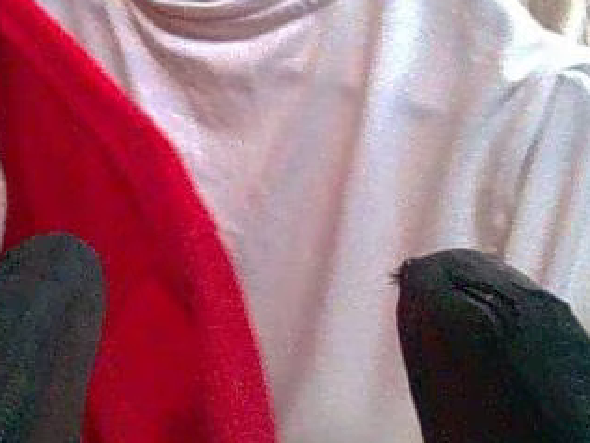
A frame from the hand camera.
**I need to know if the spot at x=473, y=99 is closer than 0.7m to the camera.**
yes

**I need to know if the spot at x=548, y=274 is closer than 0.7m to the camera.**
yes

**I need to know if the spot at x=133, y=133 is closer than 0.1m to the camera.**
no

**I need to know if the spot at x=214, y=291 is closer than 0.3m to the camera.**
yes

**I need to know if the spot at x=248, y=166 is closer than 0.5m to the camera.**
yes

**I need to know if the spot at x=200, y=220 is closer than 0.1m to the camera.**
no

